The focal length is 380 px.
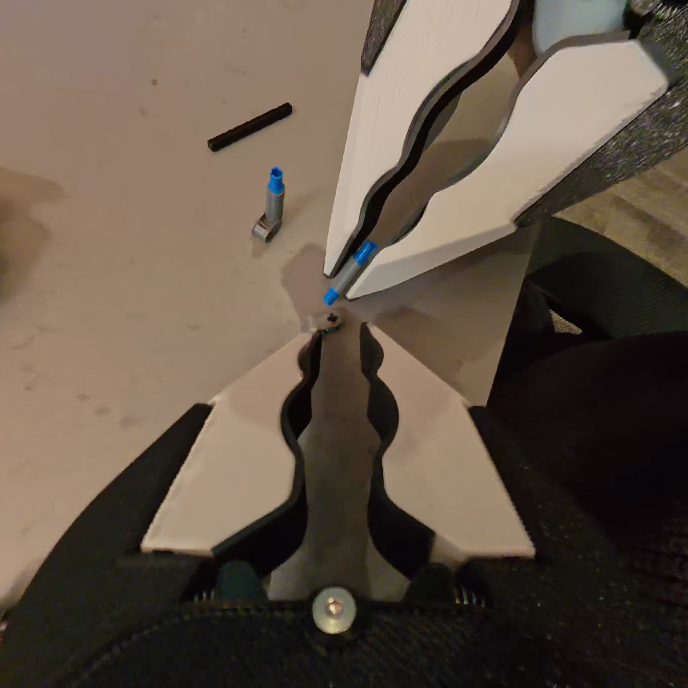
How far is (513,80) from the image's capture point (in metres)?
0.245

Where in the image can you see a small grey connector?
[325,321]

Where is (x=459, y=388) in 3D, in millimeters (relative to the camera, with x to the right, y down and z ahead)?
(53, 22, 173)

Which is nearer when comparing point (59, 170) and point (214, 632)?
point (214, 632)

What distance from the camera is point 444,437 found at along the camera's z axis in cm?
8.5

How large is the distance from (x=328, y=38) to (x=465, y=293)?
6.23 inches

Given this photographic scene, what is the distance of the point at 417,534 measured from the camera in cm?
6.5

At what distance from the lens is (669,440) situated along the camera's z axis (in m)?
0.146

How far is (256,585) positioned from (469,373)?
5.65 inches

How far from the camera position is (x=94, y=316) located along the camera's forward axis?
145 millimetres

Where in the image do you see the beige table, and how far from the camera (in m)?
[84,358], 0.140 m

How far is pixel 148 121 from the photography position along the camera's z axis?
17.6cm

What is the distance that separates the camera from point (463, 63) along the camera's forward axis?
10.6 centimetres

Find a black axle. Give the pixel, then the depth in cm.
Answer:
(249, 126), 18.4 cm

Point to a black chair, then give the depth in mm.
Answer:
(621, 285), 332 mm

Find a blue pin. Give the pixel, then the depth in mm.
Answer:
[269,207], 161 mm

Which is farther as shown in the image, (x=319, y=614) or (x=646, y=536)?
(x=646, y=536)

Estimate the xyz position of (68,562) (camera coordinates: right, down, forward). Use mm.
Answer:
(-45, 36, 58)

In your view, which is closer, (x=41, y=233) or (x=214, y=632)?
(x=214, y=632)

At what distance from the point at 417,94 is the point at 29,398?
0.526 feet

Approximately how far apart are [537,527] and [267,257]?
5.64 inches

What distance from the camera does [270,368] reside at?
10.9 cm
